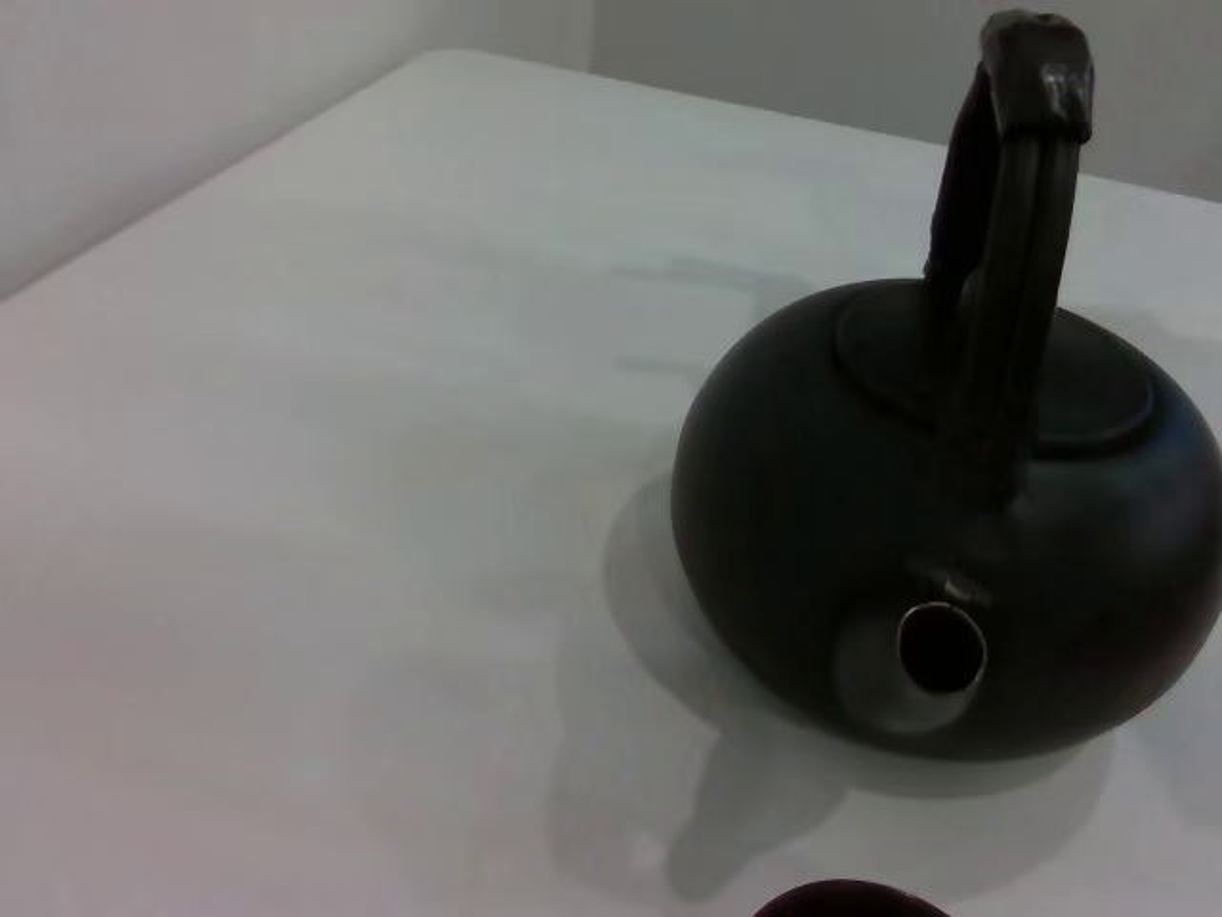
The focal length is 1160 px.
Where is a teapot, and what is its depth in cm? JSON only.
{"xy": [957, 516], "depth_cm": 23.6}
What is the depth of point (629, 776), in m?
0.272
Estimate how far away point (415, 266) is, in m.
0.466
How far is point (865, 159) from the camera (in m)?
0.598
